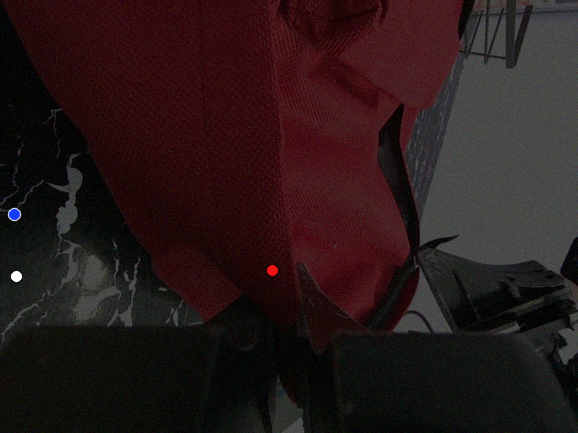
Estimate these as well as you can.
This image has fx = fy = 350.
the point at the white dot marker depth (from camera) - 14.0 centimetres.
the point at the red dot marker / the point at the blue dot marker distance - 11.0 centimetres.
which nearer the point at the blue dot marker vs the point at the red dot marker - The point at the red dot marker.
